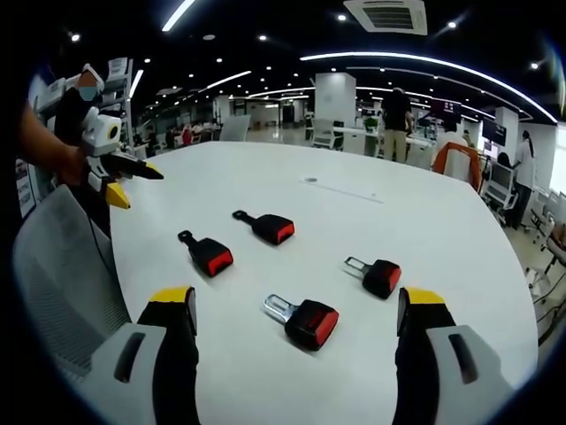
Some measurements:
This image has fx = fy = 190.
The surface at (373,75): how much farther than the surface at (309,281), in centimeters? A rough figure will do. 412 centimeters
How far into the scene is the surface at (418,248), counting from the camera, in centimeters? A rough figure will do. 30 centimeters
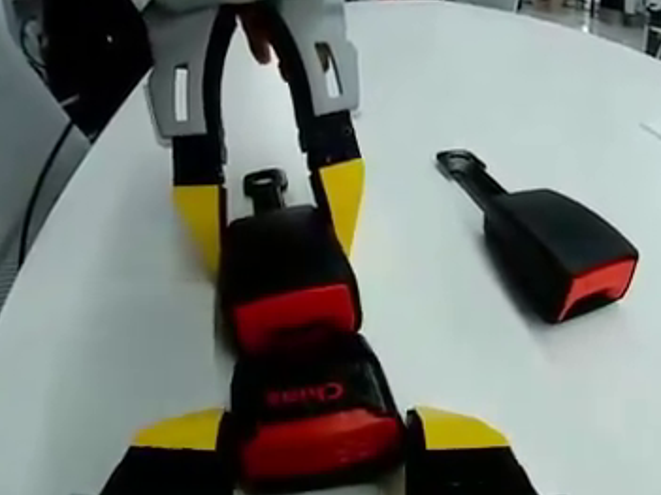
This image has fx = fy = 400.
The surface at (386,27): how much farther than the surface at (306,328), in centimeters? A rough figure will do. 71 centimeters
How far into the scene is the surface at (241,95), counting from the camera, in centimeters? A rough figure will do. 46 centimeters
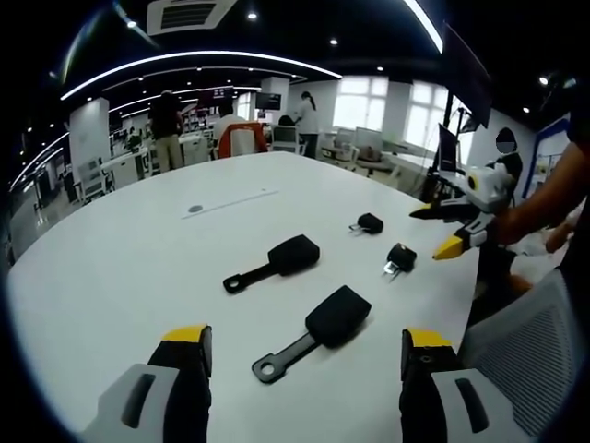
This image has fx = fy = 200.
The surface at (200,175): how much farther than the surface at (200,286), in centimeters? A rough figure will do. 46 centimeters
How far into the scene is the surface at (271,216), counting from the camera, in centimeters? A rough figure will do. 46 centimeters
